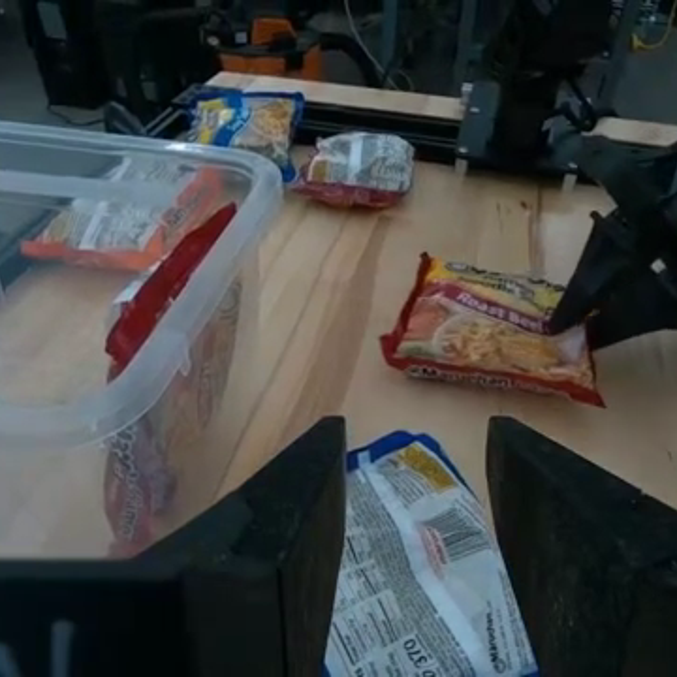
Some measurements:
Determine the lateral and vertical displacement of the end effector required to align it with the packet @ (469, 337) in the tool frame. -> 2.0 inches to the right / 2.8 inches down
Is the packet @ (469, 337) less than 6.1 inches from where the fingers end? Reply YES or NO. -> NO
